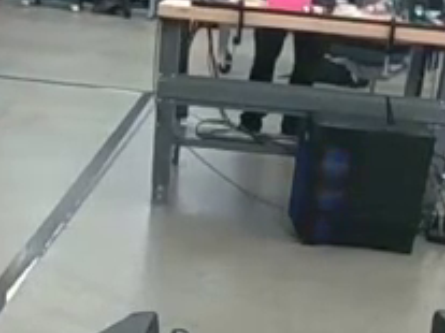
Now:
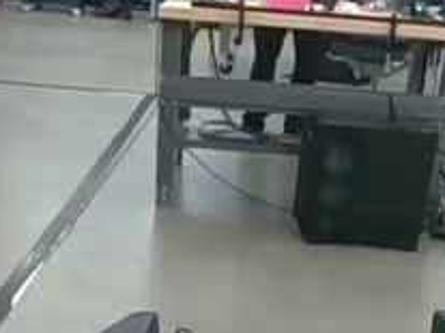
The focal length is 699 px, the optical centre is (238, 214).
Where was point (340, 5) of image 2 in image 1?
[340, 7]
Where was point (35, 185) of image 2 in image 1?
[31, 181]
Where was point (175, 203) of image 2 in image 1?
[171, 201]
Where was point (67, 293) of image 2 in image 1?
[61, 289]
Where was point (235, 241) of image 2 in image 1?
[230, 241]
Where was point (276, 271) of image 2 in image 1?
[270, 272]
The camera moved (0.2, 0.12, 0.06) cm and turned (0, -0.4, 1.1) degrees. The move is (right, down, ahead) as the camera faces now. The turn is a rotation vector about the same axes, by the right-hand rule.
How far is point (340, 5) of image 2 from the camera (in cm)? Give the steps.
Same point in image 1: (340, 7)
Lens distortion: small
Corrected for the turn = (340, 7) rotated by (0, 0.4, -1.1) degrees = (341, 5)
Shift in x = 341 − 340 = 1 px, too small to triangulate
Depth ≈ 248.7 cm
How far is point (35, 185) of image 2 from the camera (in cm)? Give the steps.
Same point in image 1: (31, 181)
Lens distortion: small
Corrected for the turn = (31, 181) rotated by (0, 0.4, -1.1) degrees = (36, 185)
Shift in x = 36 − 35 = 1 px, too small to triangulate
Depth ≈ 299.3 cm
